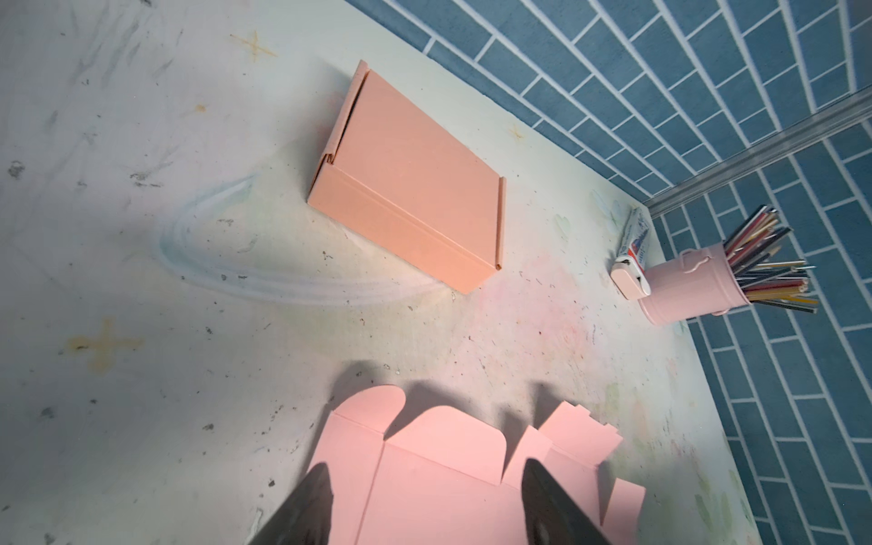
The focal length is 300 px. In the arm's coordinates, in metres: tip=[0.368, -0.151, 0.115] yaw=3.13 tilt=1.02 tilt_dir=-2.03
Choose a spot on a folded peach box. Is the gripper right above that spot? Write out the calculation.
Folded peach box: at (409, 189)
Going straight down, the gripper lands at: (313, 460)
Gap right in the picture ≈ 0.032 m
Gap up in the picture ≈ 0.165 m
Picture right, in the arm's axes = (cos(yaw), sin(yaw)) = (cos(3.13), sin(3.13)) = (-1.000, 0.012)
Picture up, in the arm's axes = (-sin(yaw), cos(yaw)) = (-0.012, -1.000)
Move = gap right × picture right + gap up × picture up = 0.032 × (-1.000, 0.012) + 0.165 × (-0.012, -1.000) = (-0.034, -0.165) m
Target = tip + move = (0.368, -0.151) + (-0.034, -0.165) = (0.334, -0.316) m
Length of the move = √((-0.034)² + (-0.165)²) = 0.168 m
Lined up (within 0.02 m)? 0.168 ≥ 0.02, so no
